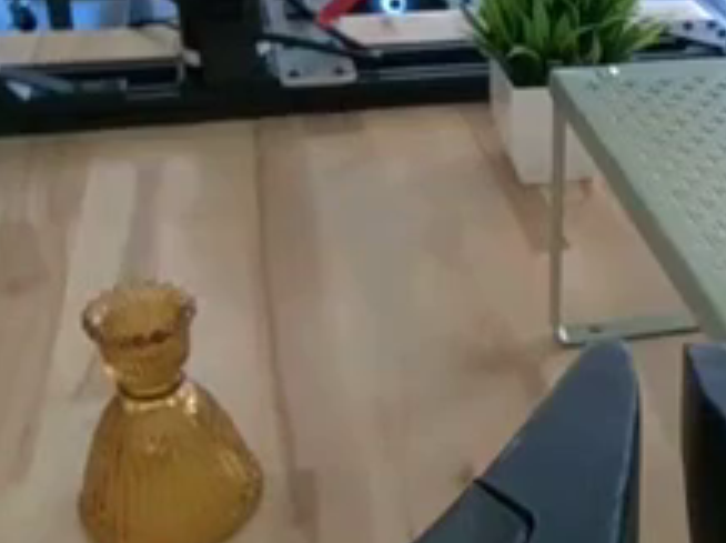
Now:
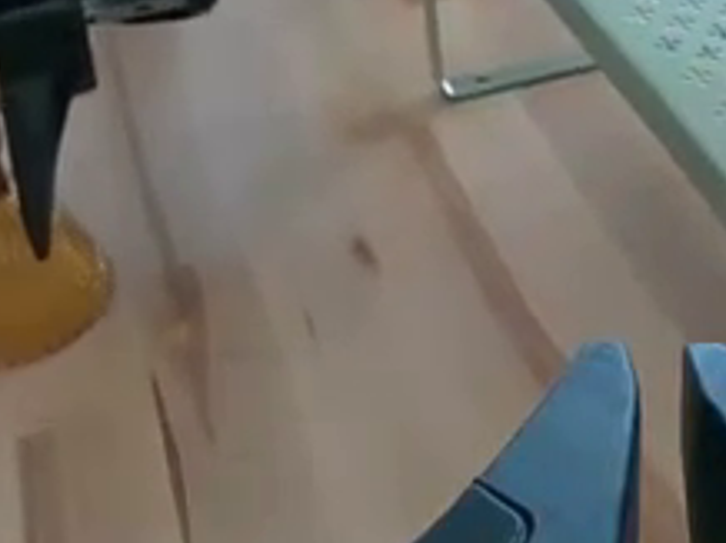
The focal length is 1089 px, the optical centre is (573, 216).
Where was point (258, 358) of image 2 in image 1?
out of view
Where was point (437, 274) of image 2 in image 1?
hidden
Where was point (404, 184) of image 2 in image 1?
[513, 421]
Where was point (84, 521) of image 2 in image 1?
out of view
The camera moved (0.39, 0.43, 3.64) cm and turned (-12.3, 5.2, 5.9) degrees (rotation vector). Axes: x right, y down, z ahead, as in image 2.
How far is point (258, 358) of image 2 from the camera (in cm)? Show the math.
In image 1: out of view, so can't triangulate
Depth by eye ≈ 38.0 cm
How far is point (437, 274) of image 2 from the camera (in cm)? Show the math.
In image 1: hidden, so can't triangulate
Depth by eye ≈ 41.3 cm
